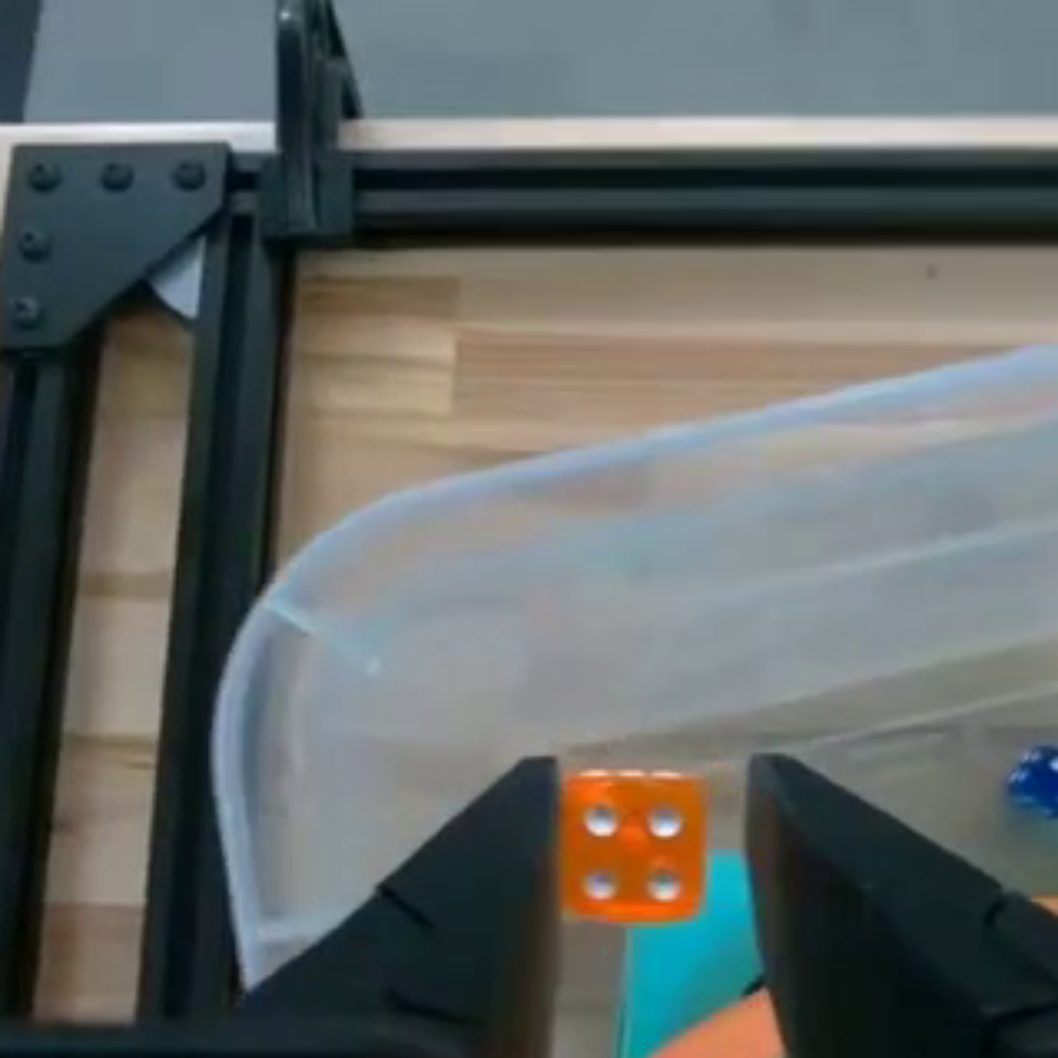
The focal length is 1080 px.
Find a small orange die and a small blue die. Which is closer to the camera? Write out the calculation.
Small orange die: at (631, 810), depth ≈ 11.0 cm
Small blue die: at (1053, 781), depth ≈ 26.7 cm
Compare the depths: 11.0 < 26.7
Closer: small orange die
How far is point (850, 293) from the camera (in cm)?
30.3
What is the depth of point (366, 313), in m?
0.31
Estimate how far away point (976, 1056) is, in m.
0.06
